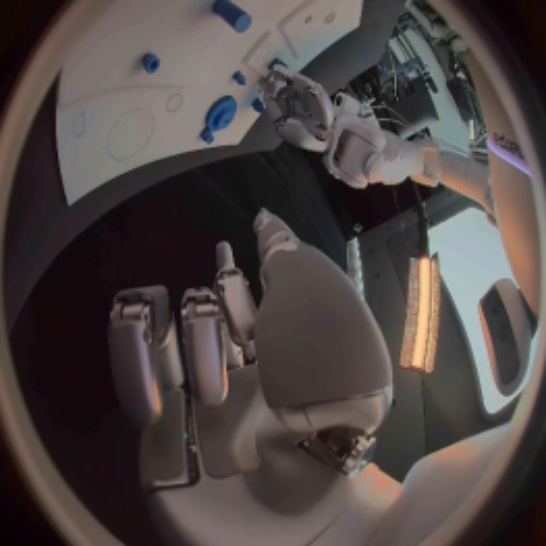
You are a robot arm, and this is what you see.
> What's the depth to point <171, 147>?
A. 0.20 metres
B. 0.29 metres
A
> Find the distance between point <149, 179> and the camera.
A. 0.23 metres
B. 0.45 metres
A
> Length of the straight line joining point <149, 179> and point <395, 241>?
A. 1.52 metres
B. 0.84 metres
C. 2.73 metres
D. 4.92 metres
C
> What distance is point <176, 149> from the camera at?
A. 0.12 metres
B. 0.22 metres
B
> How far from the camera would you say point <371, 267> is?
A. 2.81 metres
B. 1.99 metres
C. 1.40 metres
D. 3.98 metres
B
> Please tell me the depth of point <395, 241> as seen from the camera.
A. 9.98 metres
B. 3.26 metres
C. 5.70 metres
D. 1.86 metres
D
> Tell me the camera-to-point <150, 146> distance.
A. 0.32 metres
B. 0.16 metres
B
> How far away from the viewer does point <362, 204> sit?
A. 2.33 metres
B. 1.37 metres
A
